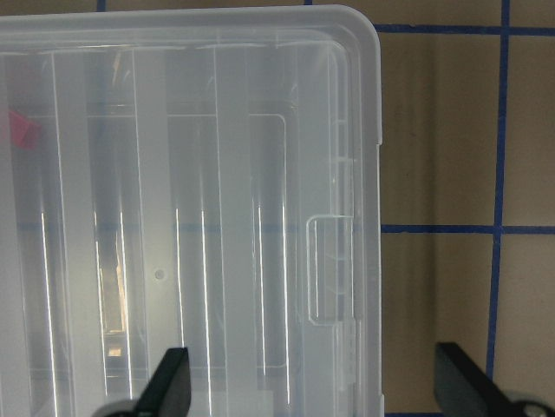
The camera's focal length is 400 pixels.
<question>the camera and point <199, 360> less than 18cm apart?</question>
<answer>no</answer>
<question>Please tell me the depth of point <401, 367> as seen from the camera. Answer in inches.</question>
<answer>19.7</answer>
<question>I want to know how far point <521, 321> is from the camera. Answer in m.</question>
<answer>0.500</answer>
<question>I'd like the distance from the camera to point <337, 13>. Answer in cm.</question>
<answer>29.1</answer>
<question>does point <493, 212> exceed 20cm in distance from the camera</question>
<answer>yes</answer>
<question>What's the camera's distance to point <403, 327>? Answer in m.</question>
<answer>0.498</answer>
